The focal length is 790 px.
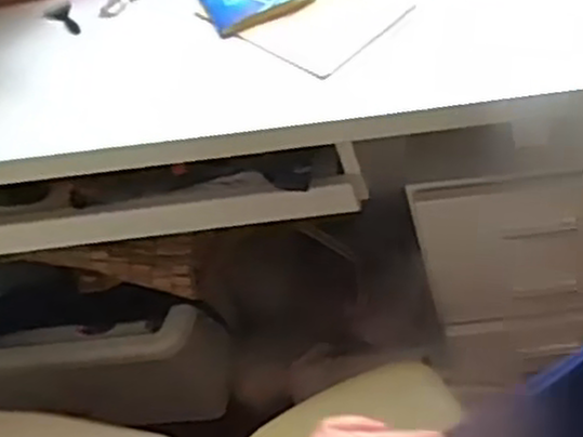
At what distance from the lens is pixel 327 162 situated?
1058mm

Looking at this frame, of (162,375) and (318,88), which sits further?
(162,375)

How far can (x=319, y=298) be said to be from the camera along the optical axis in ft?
5.068

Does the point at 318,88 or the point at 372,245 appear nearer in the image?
the point at 318,88

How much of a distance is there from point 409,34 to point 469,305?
44.8cm

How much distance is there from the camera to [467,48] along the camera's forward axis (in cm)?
99.6

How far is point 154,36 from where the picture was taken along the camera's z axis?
1157 mm

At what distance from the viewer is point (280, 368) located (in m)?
1.627

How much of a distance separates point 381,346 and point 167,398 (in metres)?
0.370

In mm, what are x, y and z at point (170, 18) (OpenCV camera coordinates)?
(-152, -273, 1165)

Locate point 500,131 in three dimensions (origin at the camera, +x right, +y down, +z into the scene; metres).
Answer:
(0.295, -0.125, 1.094)

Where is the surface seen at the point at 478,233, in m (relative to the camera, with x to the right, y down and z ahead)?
(0.280, 0.022, 1.169)

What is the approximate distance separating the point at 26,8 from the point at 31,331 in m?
0.539

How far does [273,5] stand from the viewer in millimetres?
1112

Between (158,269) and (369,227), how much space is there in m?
0.366

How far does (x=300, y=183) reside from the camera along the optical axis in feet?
3.367

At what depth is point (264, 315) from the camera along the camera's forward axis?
162.0 cm

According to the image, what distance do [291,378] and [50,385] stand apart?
15.50 inches

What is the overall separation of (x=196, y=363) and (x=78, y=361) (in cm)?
18.3

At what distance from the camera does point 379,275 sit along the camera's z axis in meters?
1.484
